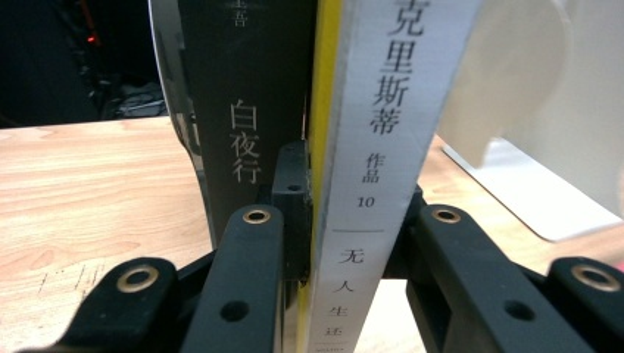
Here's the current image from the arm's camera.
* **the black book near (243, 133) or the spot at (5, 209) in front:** the black book near (243, 133)
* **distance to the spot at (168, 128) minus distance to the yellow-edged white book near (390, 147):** 28.2 centimeters
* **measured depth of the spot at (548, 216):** 26.2 centimeters
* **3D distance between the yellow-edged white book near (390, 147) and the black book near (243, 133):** 6.4 centimeters
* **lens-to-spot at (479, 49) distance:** 25.3 centimeters
